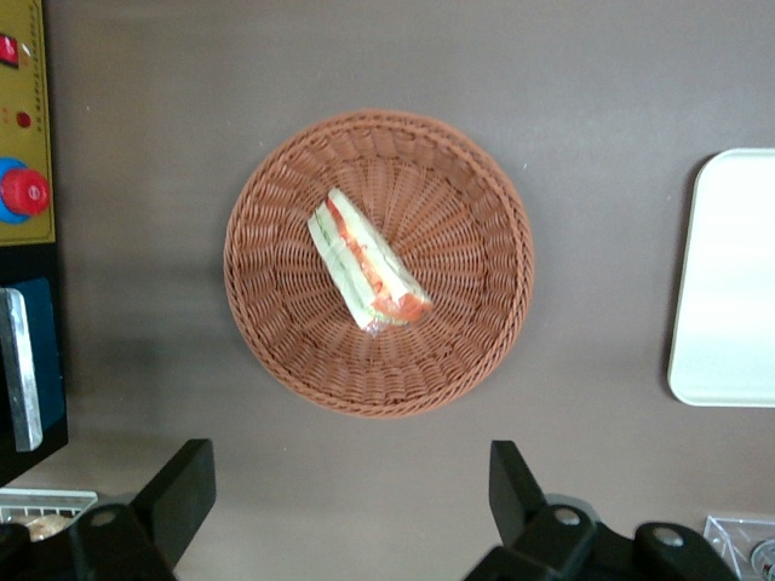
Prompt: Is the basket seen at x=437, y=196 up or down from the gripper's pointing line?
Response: up

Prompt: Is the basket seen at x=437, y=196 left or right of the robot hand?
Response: right

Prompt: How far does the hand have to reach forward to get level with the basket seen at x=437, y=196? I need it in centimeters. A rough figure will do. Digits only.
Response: 33

